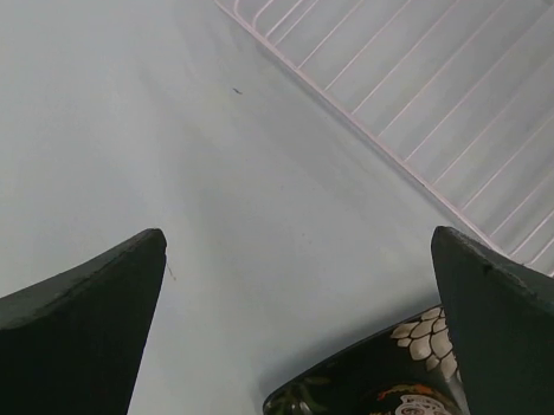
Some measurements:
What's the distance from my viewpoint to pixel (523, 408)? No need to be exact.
0.09 m
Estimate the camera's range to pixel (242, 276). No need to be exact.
0.40 m
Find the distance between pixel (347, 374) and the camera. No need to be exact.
0.37 m
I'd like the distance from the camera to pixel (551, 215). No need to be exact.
0.36 m
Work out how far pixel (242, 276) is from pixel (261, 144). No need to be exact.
0.12 m
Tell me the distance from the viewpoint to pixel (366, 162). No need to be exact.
0.39 m
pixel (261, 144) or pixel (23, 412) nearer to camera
pixel (23, 412)
